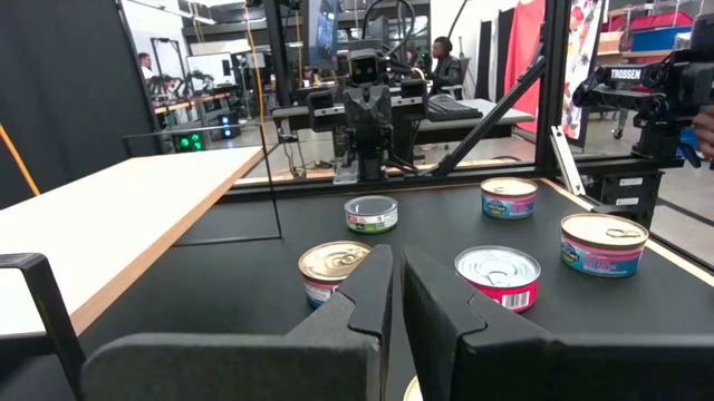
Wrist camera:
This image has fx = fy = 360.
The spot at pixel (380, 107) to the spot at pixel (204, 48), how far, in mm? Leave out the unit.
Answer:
4749
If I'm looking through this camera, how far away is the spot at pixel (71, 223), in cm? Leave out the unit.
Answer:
29.8
